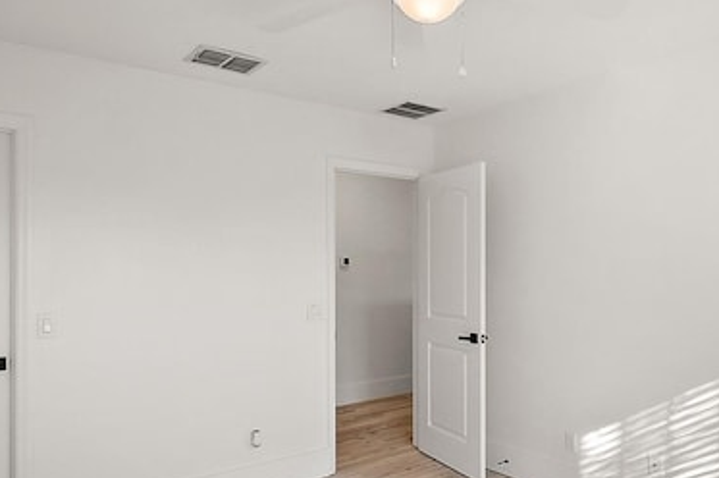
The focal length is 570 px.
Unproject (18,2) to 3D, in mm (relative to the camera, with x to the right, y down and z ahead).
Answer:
(-1424, -982, 2622)

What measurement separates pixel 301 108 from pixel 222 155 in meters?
0.64

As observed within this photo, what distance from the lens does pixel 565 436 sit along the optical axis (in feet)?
11.1

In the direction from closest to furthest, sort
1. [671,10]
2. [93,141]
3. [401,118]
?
[671,10], [93,141], [401,118]

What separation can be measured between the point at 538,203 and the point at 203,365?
2.34 m

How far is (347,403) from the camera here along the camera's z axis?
231 inches

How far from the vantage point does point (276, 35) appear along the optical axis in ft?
9.54

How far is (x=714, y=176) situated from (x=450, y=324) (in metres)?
1.89

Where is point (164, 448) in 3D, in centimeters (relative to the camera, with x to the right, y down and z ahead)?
(-111, 121, 331)

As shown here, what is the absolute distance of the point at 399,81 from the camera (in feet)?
11.5

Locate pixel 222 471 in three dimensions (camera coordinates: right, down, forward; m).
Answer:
(-0.83, 1.43, 3.48)

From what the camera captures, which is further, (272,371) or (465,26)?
(272,371)

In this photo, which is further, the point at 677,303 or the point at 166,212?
the point at 166,212

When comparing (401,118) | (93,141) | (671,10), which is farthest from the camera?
(401,118)

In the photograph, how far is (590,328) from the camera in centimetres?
331

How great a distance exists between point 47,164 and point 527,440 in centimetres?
325

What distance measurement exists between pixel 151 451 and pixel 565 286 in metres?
2.65

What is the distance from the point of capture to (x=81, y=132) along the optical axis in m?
3.21

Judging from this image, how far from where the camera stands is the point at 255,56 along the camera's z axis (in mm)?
3170

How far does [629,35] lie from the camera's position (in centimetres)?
279

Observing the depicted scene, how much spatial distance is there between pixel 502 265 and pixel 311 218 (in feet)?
4.44

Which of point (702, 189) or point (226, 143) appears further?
point (226, 143)

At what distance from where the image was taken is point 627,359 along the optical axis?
122 inches
